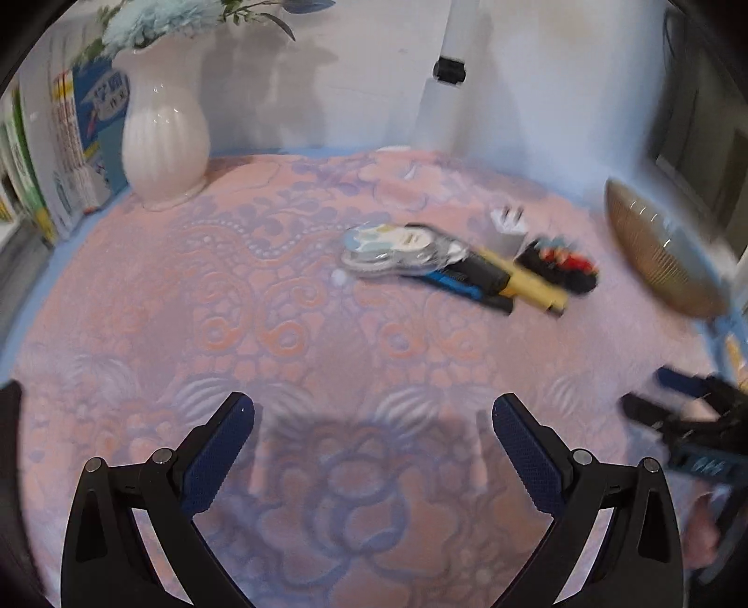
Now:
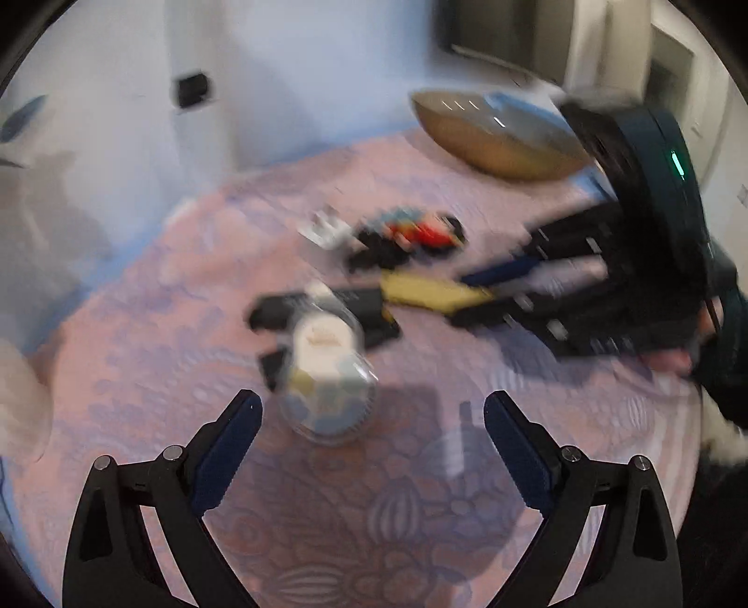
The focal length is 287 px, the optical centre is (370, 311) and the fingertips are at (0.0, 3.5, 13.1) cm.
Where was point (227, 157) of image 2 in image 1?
[451, 135]
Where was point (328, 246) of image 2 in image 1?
[502, 232]
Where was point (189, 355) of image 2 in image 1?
[349, 224]
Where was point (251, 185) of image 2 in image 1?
[458, 165]
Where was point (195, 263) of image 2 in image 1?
[391, 179]
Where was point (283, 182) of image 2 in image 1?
[483, 178]
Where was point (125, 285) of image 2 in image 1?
[326, 163]
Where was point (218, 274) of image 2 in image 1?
[403, 195]
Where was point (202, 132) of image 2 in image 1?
[442, 107]
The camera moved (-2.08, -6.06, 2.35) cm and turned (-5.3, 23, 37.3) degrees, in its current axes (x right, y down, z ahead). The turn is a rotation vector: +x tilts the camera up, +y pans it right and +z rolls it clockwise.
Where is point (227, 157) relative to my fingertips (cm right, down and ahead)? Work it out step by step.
In image 1: (451, 135)
Lens distortion: too large to triangulate
Estimated depth ≈ 21.1 cm
Right of the camera ≈ -13.1 cm
Down from the camera ≈ -14.1 cm
From the fingertips = (right, down, depth) - fingertips = (-13.1, -14.1, 21.1) - (0.0, 3.5, 13.1) = (-13.1, -17.6, 8.0) cm
Is that point where the fingertips would close? no
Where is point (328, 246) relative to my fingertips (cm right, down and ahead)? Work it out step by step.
In image 1: (502, 232)
Lens distortion: too large to triangulate
Estimated depth ≈ 17.3 cm
Right of the camera = (x - centre x) × depth / focal length = (328 - 370) × 17.3 / 287 = -2.5 cm
Down from the camera = (y - centre y) × depth / focal length = (246 - 311) × 17.3 / 287 = -3.9 cm
From the fingertips = (right, down, depth) - fingertips = (-2.5, -3.9, 17.3) - (0.0, 3.5, 13.1) = (-2.5, -7.4, 4.2) cm
Is that point where the fingertips would close? no
